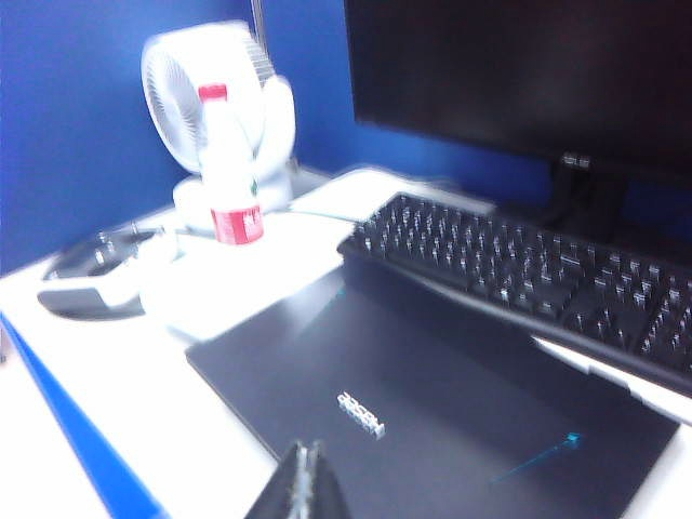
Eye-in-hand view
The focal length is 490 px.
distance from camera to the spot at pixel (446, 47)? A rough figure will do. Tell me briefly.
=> Maybe 55 centimeters.
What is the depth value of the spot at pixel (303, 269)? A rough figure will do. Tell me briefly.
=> Depth: 61 centimeters.
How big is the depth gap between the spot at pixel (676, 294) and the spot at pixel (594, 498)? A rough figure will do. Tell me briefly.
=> Roughly 16 centimeters.
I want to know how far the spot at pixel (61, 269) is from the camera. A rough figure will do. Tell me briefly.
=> About 64 centimeters.
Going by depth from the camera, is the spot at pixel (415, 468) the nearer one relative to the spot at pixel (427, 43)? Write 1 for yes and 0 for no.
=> 1
